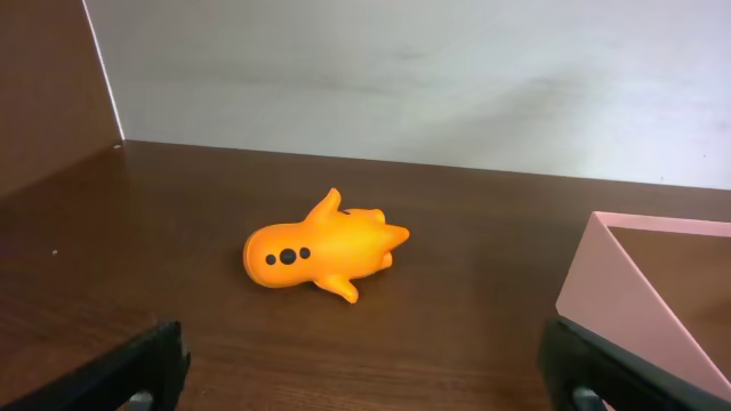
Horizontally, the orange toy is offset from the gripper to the left.
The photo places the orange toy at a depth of 323 mm.
